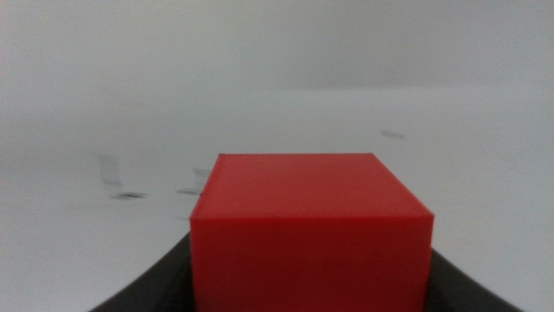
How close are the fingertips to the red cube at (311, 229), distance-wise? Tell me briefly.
approx 41 millimeters
